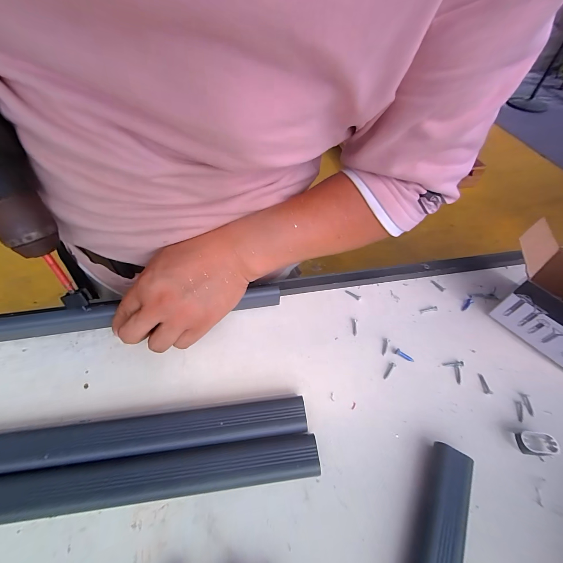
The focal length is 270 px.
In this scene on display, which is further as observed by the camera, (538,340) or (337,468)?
(538,340)

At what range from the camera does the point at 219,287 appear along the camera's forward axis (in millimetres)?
251

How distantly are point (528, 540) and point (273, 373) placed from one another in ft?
0.737

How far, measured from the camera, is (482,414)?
249 mm

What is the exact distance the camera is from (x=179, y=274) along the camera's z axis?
237 millimetres

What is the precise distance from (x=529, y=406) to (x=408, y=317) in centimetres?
12.7

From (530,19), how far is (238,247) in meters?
0.230

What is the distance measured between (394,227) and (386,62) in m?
0.153

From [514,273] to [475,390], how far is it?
0.183m

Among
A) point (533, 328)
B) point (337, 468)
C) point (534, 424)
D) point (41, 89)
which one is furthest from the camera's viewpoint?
point (533, 328)

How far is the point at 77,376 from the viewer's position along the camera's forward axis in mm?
260

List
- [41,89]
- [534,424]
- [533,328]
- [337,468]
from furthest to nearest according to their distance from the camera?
[533,328] > [534,424] > [337,468] > [41,89]

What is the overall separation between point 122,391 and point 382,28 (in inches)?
12.79

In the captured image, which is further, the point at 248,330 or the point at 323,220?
the point at 248,330

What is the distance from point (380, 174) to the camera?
0.253m

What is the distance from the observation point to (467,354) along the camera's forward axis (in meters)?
0.287

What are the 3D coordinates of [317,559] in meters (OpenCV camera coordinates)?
(0.024, 0.190, 0.188)

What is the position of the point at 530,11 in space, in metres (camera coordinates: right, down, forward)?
(0.129, -0.140, 0.142)

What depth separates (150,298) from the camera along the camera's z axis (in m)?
0.232

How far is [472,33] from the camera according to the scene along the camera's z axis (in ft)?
0.493

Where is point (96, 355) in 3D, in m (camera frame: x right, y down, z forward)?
(-0.184, 0.074, 0.273)

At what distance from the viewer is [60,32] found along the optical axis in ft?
0.495

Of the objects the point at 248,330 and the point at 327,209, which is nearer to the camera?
the point at 327,209
